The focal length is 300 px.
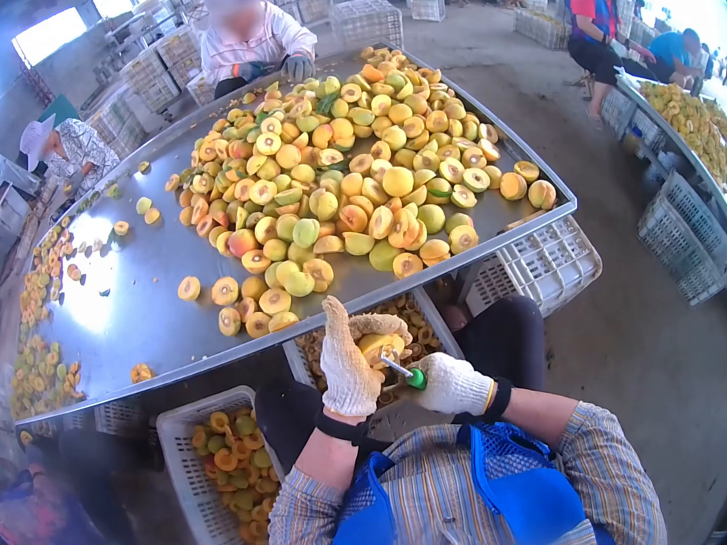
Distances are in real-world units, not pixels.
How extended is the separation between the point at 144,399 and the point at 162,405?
8.7 cm

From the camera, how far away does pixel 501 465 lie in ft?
0.838

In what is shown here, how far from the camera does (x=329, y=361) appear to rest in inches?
12.67

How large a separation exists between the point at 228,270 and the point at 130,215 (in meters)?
0.642

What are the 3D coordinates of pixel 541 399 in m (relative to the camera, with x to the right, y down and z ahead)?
(0.231, 0.165, 0.309)

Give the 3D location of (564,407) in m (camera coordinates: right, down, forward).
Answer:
(0.261, 0.176, 0.290)

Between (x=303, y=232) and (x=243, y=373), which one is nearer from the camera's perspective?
(x=303, y=232)

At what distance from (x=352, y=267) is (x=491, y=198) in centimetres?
36.7

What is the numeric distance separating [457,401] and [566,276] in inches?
17.57

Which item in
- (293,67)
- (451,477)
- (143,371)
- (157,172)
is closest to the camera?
(451,477)

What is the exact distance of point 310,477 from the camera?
0.287 m

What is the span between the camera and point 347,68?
1.089 m

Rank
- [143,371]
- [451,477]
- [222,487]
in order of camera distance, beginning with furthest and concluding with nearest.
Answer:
1. [222,487]
2. [143,371]
3. [451,477]

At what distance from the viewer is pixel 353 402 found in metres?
0.315

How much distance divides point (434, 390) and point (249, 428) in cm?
59.3

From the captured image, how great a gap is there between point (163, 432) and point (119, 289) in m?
0.452

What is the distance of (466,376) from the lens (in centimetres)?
36.0

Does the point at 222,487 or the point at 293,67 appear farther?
the point at 293,67

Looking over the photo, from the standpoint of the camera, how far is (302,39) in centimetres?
90.3

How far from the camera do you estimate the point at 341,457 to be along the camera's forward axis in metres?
0.307

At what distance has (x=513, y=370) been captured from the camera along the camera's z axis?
42.4 centimetres

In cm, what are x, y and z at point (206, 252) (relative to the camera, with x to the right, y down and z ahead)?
(-39.5, -5.0, 67.3)

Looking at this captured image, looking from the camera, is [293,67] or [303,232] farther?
[293,67]
